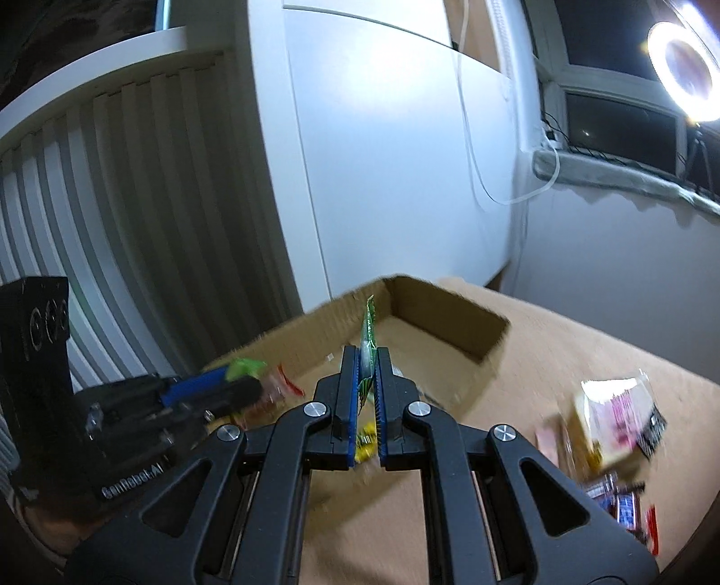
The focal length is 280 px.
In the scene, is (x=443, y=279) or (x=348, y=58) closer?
(x=348, y=58)

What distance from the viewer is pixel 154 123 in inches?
8.47

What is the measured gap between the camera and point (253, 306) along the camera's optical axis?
38.7 cm

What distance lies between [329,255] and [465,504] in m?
0.27

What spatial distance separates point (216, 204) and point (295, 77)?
0.19 m

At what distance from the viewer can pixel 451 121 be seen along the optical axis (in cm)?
37.2

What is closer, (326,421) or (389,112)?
(326,421)

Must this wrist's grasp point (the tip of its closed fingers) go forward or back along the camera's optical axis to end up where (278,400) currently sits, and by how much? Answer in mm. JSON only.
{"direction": "forward", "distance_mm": 97}

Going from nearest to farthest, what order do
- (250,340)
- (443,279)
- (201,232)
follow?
(201,232) < (250,340) < (443,279)

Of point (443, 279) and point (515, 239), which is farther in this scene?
point (515, 239)

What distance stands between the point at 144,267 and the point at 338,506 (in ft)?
1.08

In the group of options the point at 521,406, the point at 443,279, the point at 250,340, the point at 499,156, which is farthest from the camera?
the point at 499,156

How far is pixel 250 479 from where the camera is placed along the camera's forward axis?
0.201 ft

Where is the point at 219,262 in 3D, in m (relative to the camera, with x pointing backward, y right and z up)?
(-0.335, -0.189, 0.031)

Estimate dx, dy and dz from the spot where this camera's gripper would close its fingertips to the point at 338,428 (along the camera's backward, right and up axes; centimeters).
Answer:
(5.5, -0.8, -0.6)

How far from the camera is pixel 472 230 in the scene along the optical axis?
0.52 meters

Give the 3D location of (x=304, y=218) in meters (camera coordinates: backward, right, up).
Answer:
(-0.254, -0.054, 0.064)

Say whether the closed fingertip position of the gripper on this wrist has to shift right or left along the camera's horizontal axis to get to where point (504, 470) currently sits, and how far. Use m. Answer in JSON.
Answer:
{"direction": "right", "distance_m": 0.036}

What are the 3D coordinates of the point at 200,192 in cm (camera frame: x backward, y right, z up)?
(-28.8, -19.9, 11.5)

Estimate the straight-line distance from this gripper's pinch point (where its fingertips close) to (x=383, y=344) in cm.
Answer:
19.2

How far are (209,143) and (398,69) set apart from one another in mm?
253

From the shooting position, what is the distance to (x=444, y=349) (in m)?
0.29

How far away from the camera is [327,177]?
0.26m

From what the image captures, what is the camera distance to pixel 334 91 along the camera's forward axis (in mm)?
230

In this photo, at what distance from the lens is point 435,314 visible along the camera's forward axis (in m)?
0.31

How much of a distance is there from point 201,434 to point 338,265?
22.9 cm

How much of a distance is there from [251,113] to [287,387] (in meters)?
0.25
